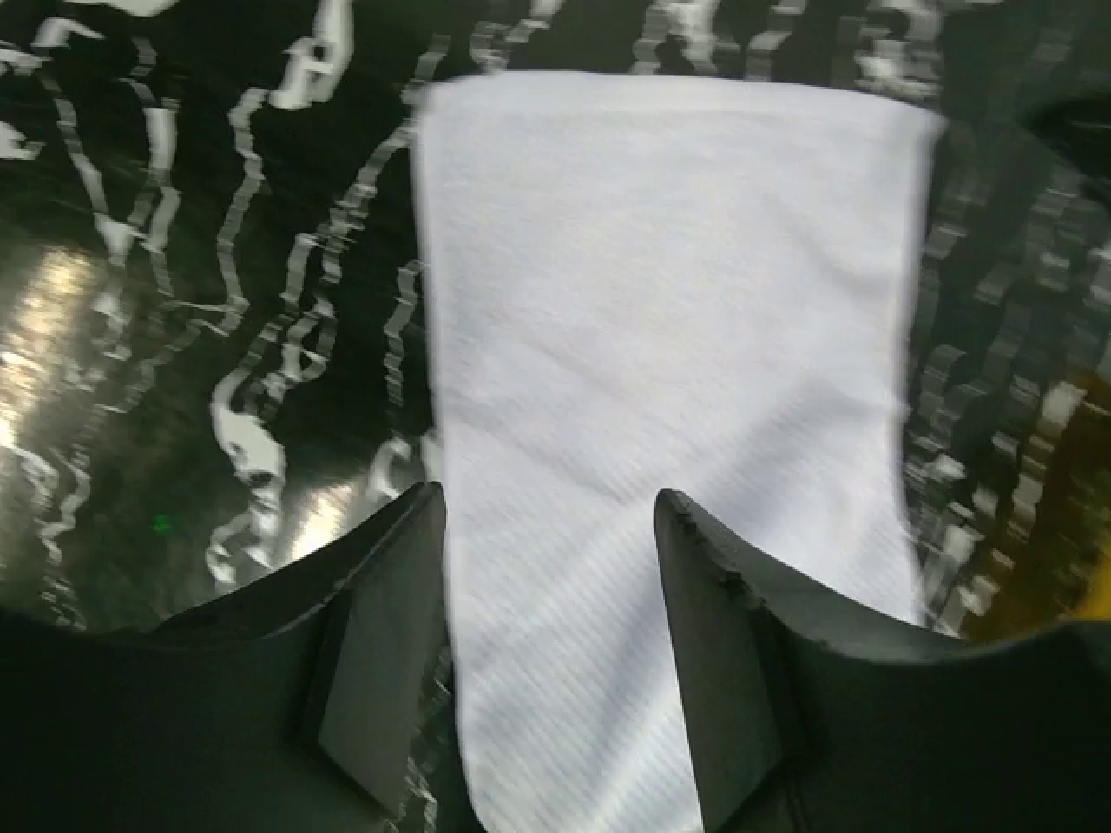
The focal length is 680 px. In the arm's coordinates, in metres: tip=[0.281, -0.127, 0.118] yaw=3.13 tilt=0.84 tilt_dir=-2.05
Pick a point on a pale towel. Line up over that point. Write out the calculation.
Pale towel: pixel (672, 261)
Spot straight below the gripper: (421, 441)
Gap right in the image ~ 0.101 m
Gap up in the image ~ 0.067 m
Image right, in the arm's axes = (cos(yaw), sin(yaw)) = (cos(3.13), sin(3.13)) = (-1.000, 0.012)
Image up, in the arm's axes = (-sin(yaw), cos(yaw)) = (-0.012, -1.000)
Move = gap right * image right + gap up * image up = 0.101 * (-1.000, 0.012) + 0.067 * (-0.012, -1.000) = (-0.102, -0.066) m
Goal = tip + move = (0.281, -0.127) + (-0.102, -0.066) = (0.179, -0.193) m
Length of the move = sqrt((-0.102)**2 + (-0.066)**2) = 0.121 m
Lined up already (within 0.02 m)? 0.121 >= 0.02, so no
